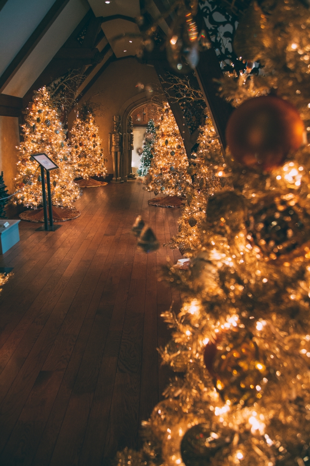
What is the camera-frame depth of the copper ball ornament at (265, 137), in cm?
92.2
